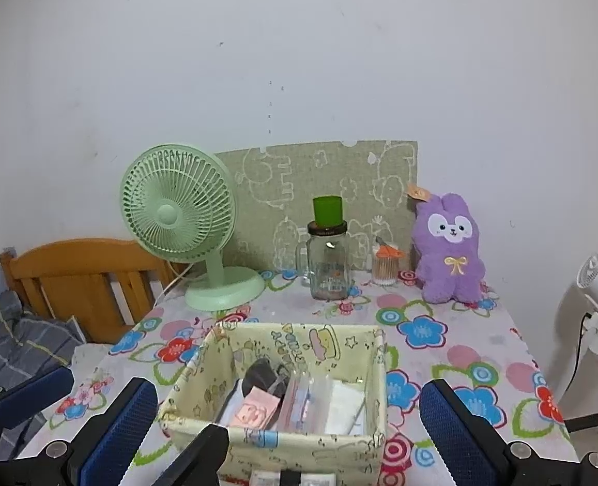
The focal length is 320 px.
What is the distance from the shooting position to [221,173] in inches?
19.24

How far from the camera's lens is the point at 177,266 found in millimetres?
750

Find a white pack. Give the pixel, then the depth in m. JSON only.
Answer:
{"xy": [345, 410], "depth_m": 0.299}

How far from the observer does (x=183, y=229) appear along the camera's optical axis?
1.643ft

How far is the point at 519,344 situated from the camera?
0.400m

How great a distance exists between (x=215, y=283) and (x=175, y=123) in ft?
1.259

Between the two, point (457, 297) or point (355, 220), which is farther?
point (355, 220)

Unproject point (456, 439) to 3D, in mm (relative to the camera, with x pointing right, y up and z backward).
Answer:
(49, -57, -74)

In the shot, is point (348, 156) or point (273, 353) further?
point (348, 156)

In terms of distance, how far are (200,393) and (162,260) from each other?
0.528 meters

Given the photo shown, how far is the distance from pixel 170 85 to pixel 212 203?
1.244 feet

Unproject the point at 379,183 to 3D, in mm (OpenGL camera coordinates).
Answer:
(168, 128, -647)

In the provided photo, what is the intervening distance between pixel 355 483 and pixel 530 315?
71.6cm

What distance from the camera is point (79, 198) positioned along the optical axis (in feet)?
2.546

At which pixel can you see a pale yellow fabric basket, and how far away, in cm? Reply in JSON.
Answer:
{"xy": [290, 446], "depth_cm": 20.6}

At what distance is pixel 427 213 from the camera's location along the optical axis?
58.9 cm

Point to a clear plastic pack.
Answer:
[302, 400]

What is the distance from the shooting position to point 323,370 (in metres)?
0.354

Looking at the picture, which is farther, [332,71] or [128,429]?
[332,71]

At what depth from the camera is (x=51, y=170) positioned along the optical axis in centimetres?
76.3

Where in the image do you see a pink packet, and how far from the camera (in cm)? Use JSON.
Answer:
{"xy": [257, 410], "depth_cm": 30.5}
